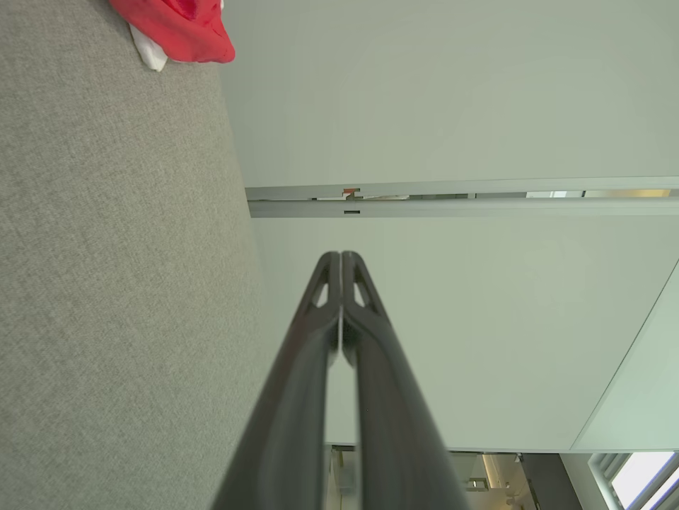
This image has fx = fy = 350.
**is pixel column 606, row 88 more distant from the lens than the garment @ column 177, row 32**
Yes.

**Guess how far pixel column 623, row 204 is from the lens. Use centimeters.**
Around 70.0 cm.

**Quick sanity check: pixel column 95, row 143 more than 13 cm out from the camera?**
Yes.

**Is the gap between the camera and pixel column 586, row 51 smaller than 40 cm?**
No.

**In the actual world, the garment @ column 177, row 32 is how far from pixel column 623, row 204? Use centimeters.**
Around 84.5 cm.

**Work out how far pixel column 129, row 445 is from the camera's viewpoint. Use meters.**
Around 0.211 m.

